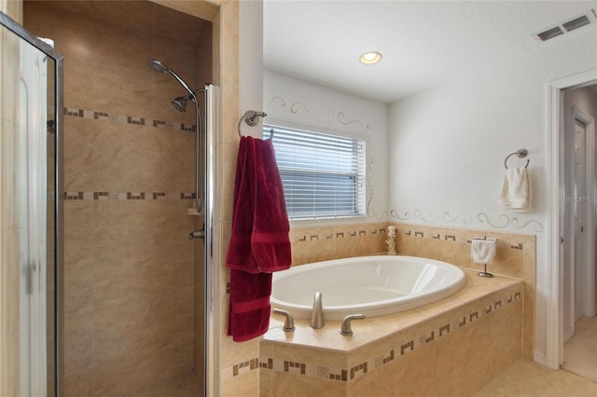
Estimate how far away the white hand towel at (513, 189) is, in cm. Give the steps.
Endpoints: (516, 167), (516, 211)
Real size ≈ 34.4 cm
Size in pixels = 211 − 167 = 44 px
Focal length ≈ 270 px
Depth = focal length × real size ÷ size in pixels = 270 × 34.4 ÷ 44 = 211.1 cm
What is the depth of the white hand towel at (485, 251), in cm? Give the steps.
Endpoints: (470, 251), (496, 251)
Real size ≈ 21.7 cm
Size in pixels = 496 − 470 = 26 px
Depth = focal length × real size ÷ size in pixels = 270 × 21.7 ÷ 26 = 225.3 cm
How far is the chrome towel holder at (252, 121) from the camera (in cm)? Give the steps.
Endpoints: (238, 135), (265, 112)
Real size ≈ 15.4 cm
Size in pixels = √((265 − 238)² + (135 − 112)²) = 35 px
Depth = focal length × real size ÷ size in pixels = 270 × 15.4 ÷ 35 = 118.8 cm
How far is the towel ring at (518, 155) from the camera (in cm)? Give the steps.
Endpoints: (503, 164), (528, 159)
Real size ≈ 20.7 cm
Size in pixels = √((528 − 503)² + (164 − 159)²) = 25 px
Depth = focal length × real size ÷ size in pixels = 270 × 20.7 ÷ 25 = 223.6 cm
